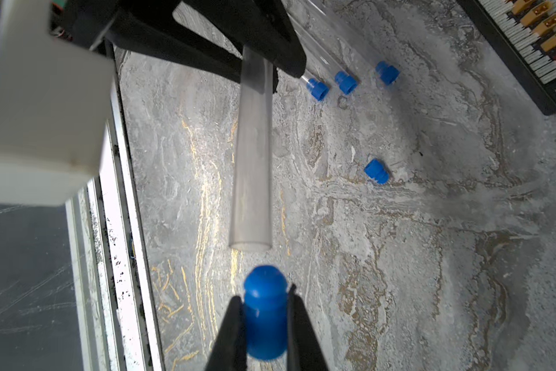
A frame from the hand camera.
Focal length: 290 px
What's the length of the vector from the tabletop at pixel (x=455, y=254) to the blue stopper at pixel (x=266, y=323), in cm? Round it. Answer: 25
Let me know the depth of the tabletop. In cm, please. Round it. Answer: 26
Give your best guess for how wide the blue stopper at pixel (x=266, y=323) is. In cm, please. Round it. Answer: 1
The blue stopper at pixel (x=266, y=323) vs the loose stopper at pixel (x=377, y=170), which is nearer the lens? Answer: blue stopper
